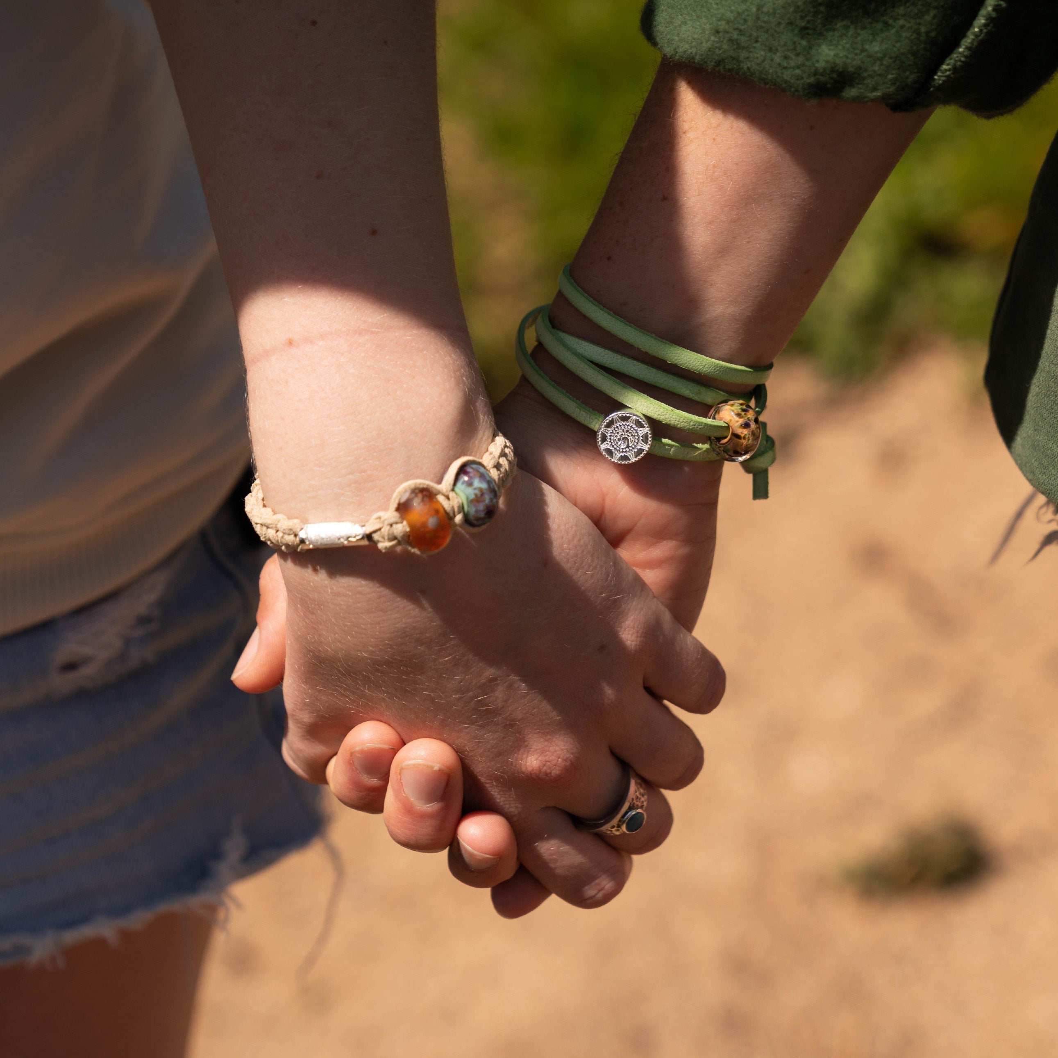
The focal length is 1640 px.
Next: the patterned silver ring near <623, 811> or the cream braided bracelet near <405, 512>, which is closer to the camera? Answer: The cream braided bracelet
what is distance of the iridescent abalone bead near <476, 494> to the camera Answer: 14.2 inches
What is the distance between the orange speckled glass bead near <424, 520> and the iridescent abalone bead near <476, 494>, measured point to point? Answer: 0.6 inches
